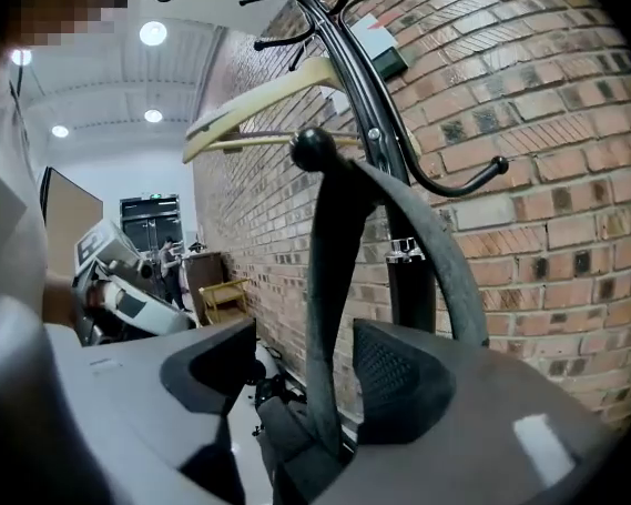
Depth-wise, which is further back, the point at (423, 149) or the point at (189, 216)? From the camera's viewpoint, the farther of the point at (423, 149) and the point at (189, 216) is the point at (189, 216).
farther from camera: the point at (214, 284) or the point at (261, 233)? Looking at the point at (214, 284) and the point at (261, 233), the one further back is the point at (214, 284).
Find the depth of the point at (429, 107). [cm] From the look of it, the point at (429, 107) is 25.7 cm from the camera.
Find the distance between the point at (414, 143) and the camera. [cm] The z-distance from the camera to the point at (414, 143) is 29.9 cm.
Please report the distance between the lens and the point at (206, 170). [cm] From the viewpoint of this photo, the point at (206, 170) is 227.1 cm away.
